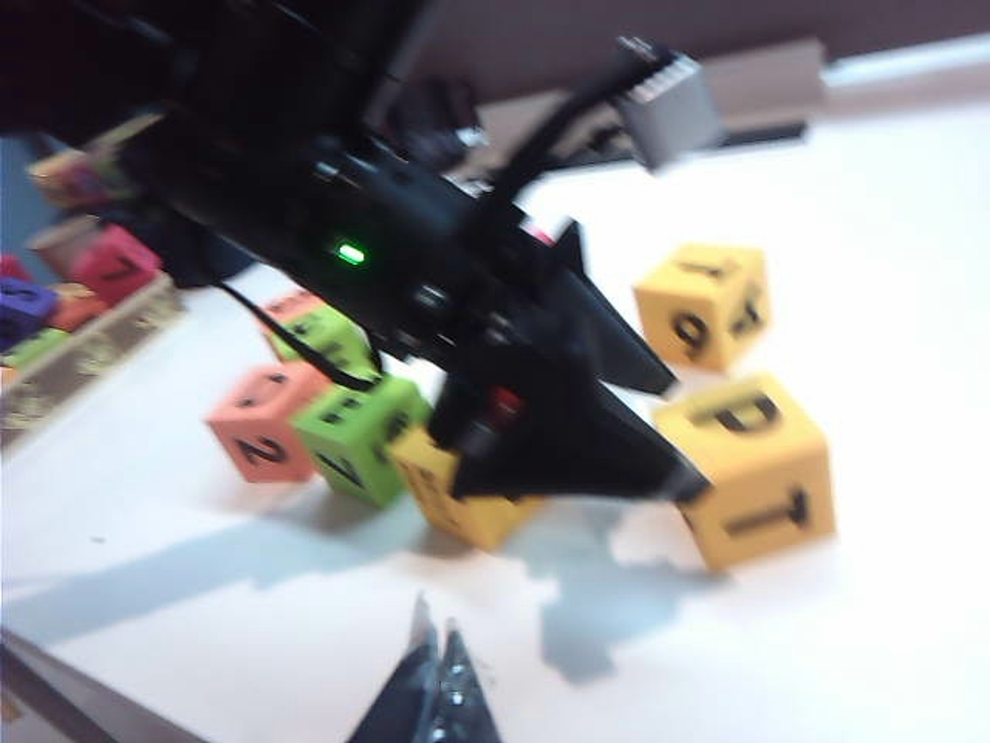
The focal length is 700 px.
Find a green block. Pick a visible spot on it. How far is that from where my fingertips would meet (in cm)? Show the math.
Where the fingertips would meet: at (438, 643), depth ≈ 9.6 cm
Green block: at (348, 429), depth ≈ 34.7 cm
Ahead = object depth − fingertip depth = 34.7 − 9.6 = 25.1 cm
Right of the fingertips ≈ -6.8 cm
Down from the fingertips ≈ -0.7 cm
Straight-line distance = √(ahead² + right² + down²) = √(25.1² + (-6.8)² + (-0.7)²) = 26.0 cm
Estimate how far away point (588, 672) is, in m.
0.254
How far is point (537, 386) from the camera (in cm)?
18.8
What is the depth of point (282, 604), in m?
0.333
